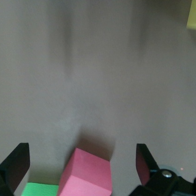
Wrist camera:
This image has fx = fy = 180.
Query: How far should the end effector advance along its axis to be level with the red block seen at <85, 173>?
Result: 67 millimetres forward.
